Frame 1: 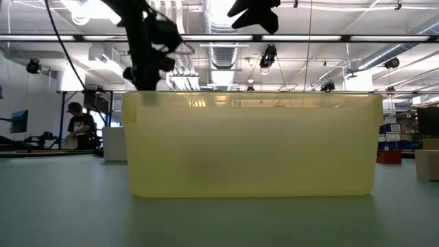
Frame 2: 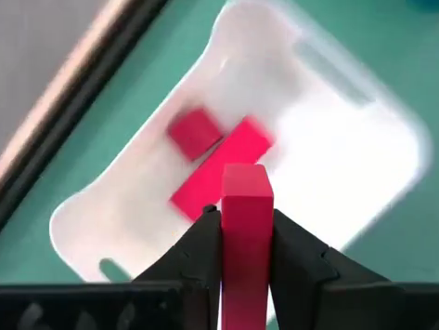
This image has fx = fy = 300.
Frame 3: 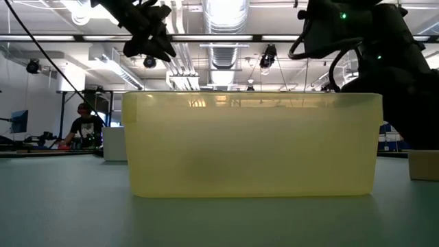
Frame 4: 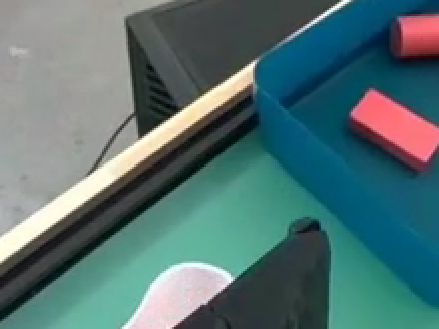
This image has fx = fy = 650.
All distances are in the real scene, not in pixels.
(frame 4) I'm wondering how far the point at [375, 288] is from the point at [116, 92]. Around 113.8 cm.
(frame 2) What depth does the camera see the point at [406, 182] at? It's 22.8 cm away.
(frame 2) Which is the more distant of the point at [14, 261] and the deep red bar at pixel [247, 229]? That would be the point at [14, 261].
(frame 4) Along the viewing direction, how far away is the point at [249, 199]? I'd say 39.9 cm.
